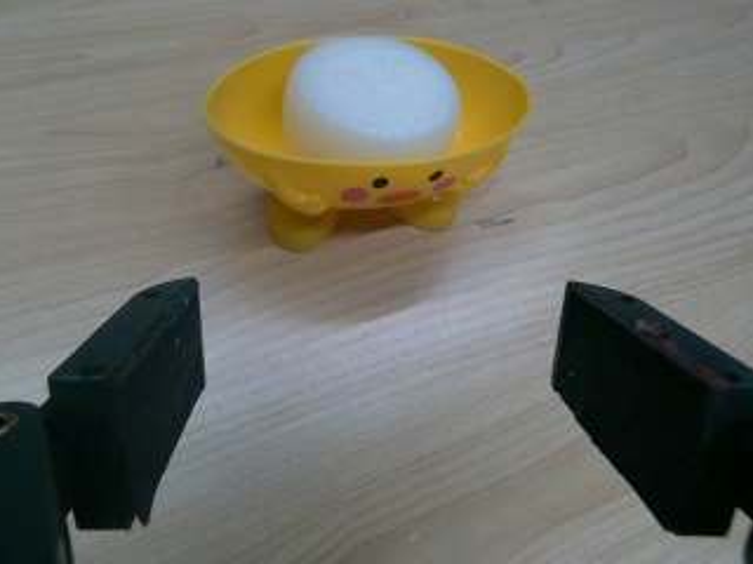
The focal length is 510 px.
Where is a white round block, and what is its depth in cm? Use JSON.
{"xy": [372, 97], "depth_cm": 17.7}
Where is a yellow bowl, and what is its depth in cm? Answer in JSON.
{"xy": [316, 186], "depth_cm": 17.7}
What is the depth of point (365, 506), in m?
0.165
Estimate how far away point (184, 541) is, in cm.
15.4
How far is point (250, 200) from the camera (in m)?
0.230
